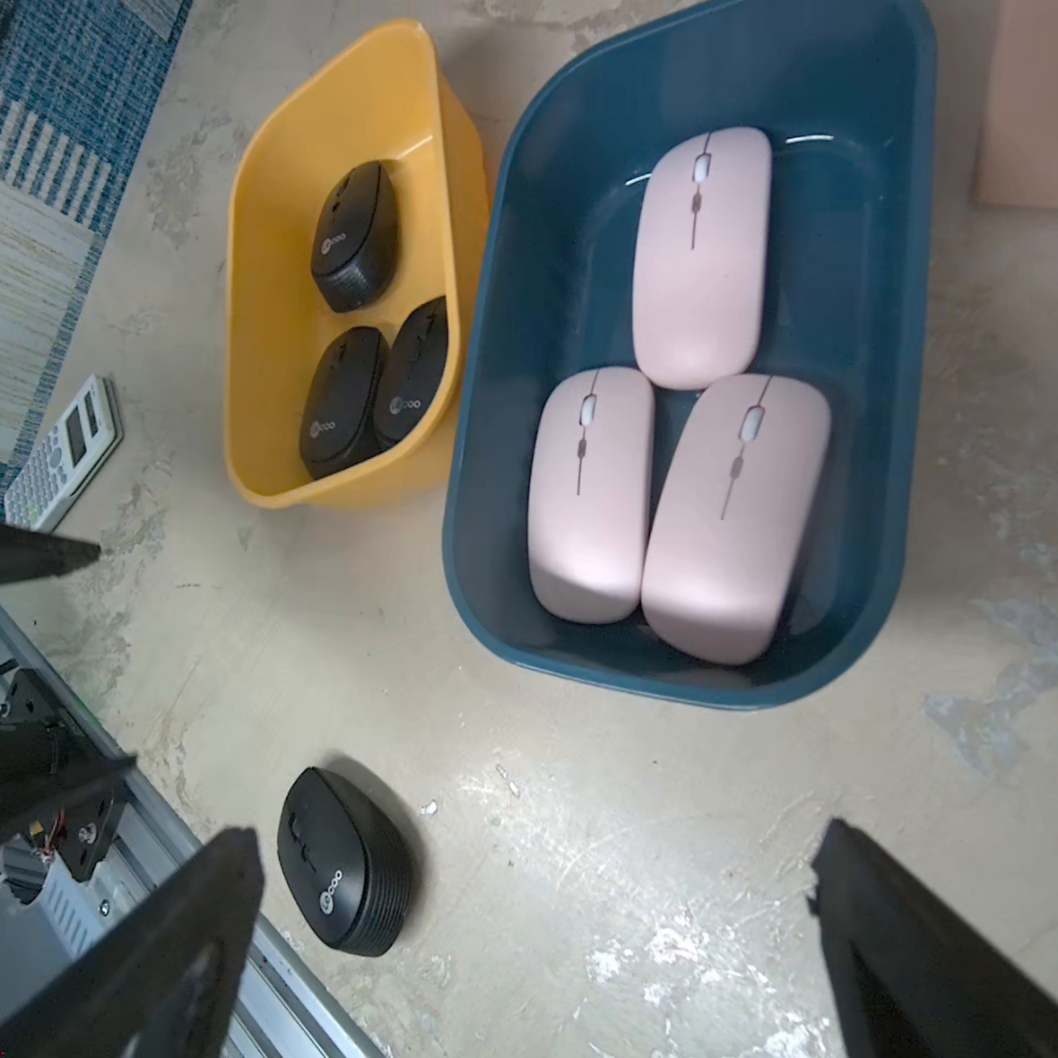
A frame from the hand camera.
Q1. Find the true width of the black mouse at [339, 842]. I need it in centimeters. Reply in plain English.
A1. 6.2 centimetres

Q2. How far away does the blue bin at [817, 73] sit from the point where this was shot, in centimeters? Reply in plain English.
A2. The depth is 23.5 centimetres.

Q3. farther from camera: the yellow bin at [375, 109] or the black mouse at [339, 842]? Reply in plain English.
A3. That's the yellow bin.

